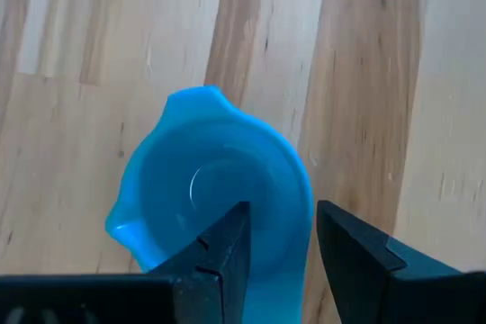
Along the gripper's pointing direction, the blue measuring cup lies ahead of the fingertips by 11 mm.
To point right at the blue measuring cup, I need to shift 28 mm left and 16 mm up.
